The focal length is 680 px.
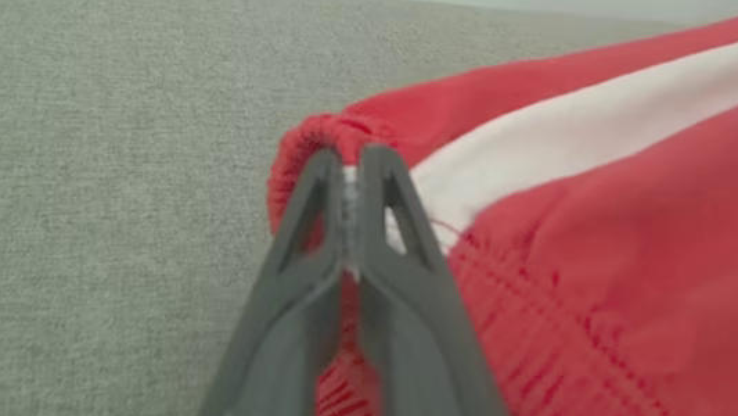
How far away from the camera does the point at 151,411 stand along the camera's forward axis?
0.147m

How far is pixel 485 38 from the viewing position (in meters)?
0.325

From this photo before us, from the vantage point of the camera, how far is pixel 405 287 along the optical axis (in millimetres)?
80

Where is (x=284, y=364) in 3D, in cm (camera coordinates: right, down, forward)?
(-0.9, 1.6, 7.1)

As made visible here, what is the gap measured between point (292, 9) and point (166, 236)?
15.7 cm

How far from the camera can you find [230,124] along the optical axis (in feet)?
0.722

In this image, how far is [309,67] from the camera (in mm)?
260

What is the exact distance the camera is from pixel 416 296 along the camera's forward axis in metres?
0.079

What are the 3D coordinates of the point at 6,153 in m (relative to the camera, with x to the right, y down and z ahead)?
(-0.104, -0.016, 0.187)

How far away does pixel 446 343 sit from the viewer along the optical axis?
73 mm

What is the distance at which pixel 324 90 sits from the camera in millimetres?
247

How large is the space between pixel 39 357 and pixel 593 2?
21.42 inches

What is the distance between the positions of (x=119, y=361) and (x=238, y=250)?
0.143ft

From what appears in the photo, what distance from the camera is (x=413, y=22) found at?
1.043 ft

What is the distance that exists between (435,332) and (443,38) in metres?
0.257

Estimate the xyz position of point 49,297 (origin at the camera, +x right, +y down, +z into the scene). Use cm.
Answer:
(-7.6, 2.1, 15.9)
